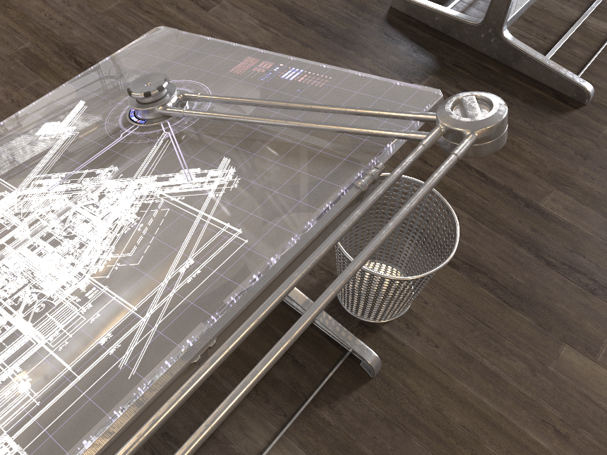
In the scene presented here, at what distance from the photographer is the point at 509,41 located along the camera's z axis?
260 cm

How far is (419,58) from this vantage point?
2.67 meters

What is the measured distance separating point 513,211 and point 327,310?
0.79 meters

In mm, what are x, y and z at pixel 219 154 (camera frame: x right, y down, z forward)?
(-163, -143, 1214)

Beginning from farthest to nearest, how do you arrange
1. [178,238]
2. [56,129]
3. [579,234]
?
1. [579,234]
2. [56,129]
3. [178,238]

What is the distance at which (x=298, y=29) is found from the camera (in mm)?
2747

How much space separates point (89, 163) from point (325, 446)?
0.98 meters

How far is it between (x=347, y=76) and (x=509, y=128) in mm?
1337

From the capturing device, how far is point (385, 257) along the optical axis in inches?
81.8

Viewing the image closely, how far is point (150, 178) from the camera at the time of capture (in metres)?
1.20

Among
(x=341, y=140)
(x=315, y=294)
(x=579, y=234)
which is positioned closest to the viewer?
(x=341, y=140)

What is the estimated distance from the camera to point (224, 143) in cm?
124

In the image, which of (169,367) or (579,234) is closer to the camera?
(169,367)

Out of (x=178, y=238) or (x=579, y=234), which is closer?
(x=178, y=238)

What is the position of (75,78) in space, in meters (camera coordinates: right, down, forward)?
(-0.59, -0.38, 1.59)

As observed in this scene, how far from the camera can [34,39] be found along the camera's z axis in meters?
2.61

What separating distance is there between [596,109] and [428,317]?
126 cm

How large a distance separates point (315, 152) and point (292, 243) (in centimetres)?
23

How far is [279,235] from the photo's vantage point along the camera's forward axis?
1013mm

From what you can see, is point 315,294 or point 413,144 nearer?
point 315,294

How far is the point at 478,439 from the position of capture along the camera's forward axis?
5.75 ft

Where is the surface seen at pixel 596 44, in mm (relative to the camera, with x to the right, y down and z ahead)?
(1325, -829, 2796)

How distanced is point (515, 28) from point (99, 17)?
6.15ft
